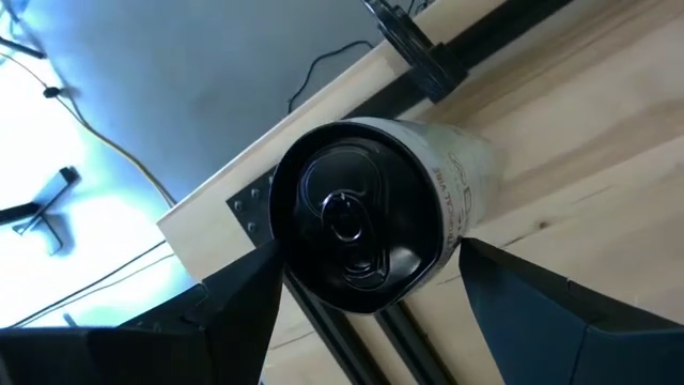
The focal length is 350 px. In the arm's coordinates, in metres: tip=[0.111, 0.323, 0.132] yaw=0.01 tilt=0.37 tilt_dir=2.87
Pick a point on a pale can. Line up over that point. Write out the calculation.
Pale can: at (368, 214)
Going straight down, the gripper lands at: (376, 255)
Gap right in the image ≈ 0.000 m
Gap up in the image ≈ 0.017 m
Image right, in the arm's axes = (cos(yaw), sin(yaw)) = (cos(0.01), sin(0.01)) = (1.000, 0.010)
Image up, in the arm's axes = (-sin(yaw), cos(yaw)) = (-0.010, 1.000)
Move = gap right × image right + gap up × image up = 0.000 × (1.000, 0.010) + 0.017 × (-0.010, 1.000) = (0.000, 0.017) m
New position = tip + move = (0.111, 0.323) + (0.000, 0.017) = (0.111, 0.340) m
Length of the move = √(0.000² + 0.017²) = 0.017 m
Lined up before the move (within 0.02 m)? 0.017 < 0.02, so yes
